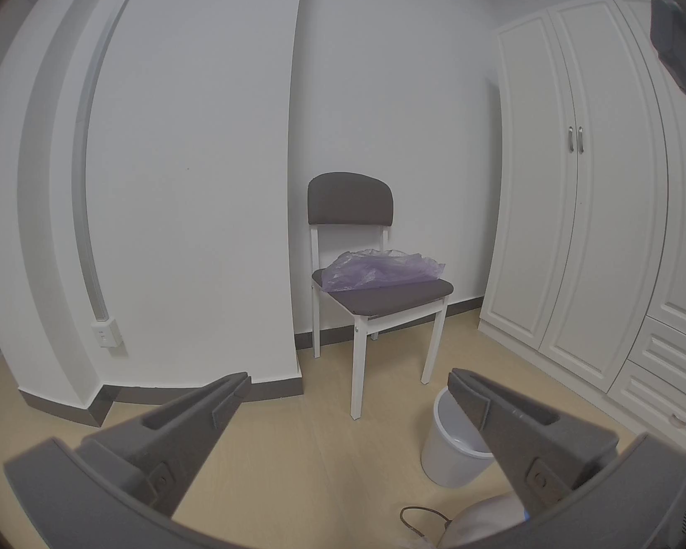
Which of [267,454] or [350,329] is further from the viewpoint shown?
[350,329]

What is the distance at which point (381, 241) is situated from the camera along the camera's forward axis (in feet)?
3.173

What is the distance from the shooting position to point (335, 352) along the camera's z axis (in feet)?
3.308

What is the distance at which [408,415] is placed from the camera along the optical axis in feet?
2.155

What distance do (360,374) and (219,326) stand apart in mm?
441

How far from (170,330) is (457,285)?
1.464 meters

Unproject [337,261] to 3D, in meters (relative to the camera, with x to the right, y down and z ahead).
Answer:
(-0.017, -0.038, 0.645)

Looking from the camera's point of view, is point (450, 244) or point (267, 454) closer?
point (267, 454)

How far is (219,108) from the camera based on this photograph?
1.378ft

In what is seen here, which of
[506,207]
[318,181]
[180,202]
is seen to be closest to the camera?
[180,202]

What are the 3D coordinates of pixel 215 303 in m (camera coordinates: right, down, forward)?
(-0.368, 0.084, 0.565)

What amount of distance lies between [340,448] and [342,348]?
1.708 ft

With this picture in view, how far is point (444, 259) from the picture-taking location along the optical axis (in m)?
1.175

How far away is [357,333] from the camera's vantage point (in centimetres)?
55.0

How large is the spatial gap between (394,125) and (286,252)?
0.784 m

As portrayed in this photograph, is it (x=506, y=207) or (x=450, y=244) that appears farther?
(x=450, y=244)

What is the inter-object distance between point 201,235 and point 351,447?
74.7 cm

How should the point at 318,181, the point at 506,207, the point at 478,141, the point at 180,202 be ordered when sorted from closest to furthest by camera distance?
1. the point at 180,202
2. the point at 318,181
3. the point at 506,207
4. the point at 478,141

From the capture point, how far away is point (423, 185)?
38.90 inches

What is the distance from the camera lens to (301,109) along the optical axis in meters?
0.716

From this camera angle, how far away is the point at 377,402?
72.2cm

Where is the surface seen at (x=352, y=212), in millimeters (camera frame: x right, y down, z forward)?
(36, -241, 821)

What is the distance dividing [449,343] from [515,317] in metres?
0.376
